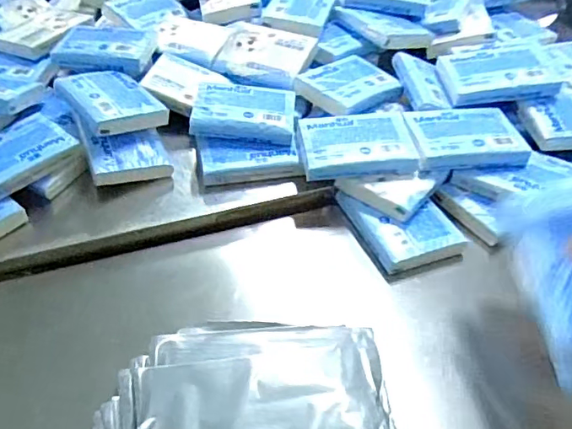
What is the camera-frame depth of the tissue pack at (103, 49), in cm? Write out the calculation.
Edges: (54, 46), (153, 56)
True span across the view ≈ 12.6 cm
Span in the image = √((153 - 54)² + (56 - 46)²) = 100 px
Focal length ≈ 510 px
Distance from the camera = focal length × true span / span in the image = 510 × 12.6 / 100 = 64.3 cm
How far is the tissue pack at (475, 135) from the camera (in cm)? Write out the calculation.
Edges: (413, 141), (522, 135)
True span across the view ≈ 11.9 cm
Span in the image = √((522 - 413)² + (141 - 135)²) = 109 px
Distance from the camera = focal length × true span / span in the image = 510 × 11.9 / 109 = 55.7 cm
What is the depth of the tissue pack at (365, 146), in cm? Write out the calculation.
Edges: (299, 150), (413, 141)
True span across the view ≈ 12.4 cm
Span in the image = √((413 - 299)² + (150 - 141)²) = 114 px
Distance from the camera = focal length × true span / span in the image = 510 × 12.4 / 114 = 55.5 cm
